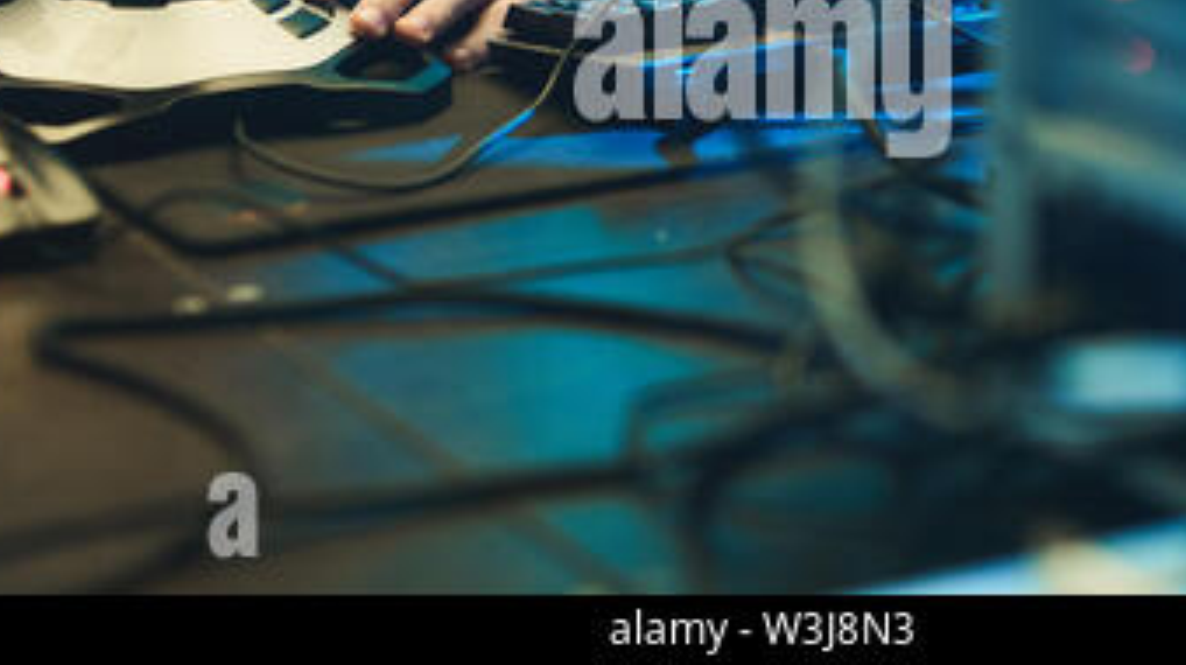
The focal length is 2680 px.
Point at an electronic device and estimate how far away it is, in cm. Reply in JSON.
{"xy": [771, 43], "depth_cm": 140.2}
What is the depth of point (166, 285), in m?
1.185
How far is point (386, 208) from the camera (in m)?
1.267
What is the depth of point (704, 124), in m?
1.385
